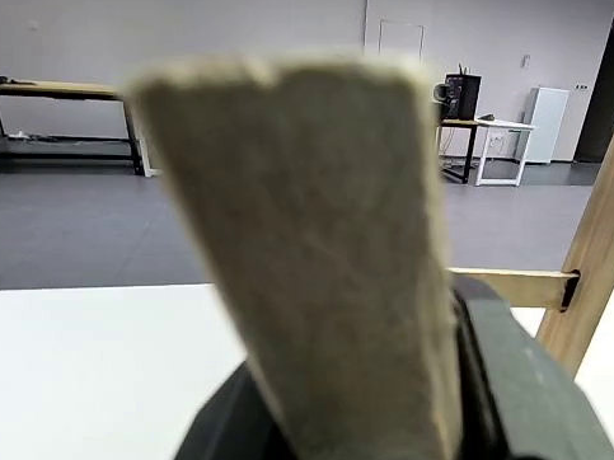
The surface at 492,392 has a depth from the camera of 2 in.
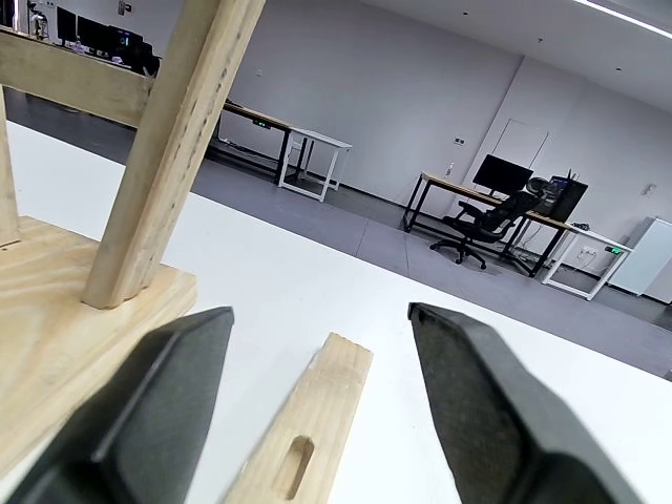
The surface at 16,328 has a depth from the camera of 6 in.
